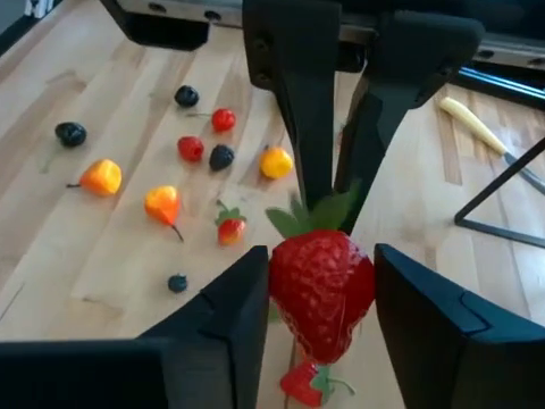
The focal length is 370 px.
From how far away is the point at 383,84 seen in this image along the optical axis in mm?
115

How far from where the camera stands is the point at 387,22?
0.348ft

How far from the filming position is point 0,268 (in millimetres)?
287

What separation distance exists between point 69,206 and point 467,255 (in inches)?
14.94

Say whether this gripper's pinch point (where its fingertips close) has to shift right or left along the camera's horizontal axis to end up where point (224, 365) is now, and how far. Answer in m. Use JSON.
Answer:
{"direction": "left", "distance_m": 0.023}

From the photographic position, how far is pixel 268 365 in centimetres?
27.8

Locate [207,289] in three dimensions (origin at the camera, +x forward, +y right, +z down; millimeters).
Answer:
(78, -13, 18)

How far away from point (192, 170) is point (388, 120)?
0.277m

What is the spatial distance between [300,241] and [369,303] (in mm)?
26

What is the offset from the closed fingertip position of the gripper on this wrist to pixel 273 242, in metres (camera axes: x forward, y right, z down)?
(0.228, -0.015, 0.016)

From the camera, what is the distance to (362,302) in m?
0.099

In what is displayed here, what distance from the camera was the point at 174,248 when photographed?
31.9 centimetres

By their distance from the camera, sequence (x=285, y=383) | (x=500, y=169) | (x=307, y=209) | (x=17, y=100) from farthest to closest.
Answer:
(x=500, y=169) > (x=17, y=100) > (x=285, y=383) > (x=307, y=209)

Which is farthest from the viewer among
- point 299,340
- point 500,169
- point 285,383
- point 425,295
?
point 500,169

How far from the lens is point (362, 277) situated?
0.099m

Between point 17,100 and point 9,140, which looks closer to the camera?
point 9,140

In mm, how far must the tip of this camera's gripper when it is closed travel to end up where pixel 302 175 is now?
30

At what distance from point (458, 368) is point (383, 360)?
0.258 m

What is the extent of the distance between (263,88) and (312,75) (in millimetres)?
40

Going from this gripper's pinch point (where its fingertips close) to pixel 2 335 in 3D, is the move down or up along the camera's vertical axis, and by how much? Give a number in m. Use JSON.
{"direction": "down", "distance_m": 0.072}

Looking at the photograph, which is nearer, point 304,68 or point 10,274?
point 304,68

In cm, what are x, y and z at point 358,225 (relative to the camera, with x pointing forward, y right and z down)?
(36.4, 8.6, 2.1)

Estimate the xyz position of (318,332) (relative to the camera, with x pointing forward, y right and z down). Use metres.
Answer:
(0.094, 0.012, 0.033)

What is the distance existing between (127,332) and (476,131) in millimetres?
468

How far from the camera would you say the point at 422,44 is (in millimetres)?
106

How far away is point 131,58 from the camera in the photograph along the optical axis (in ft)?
1.467

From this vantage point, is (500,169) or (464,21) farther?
(500,169)
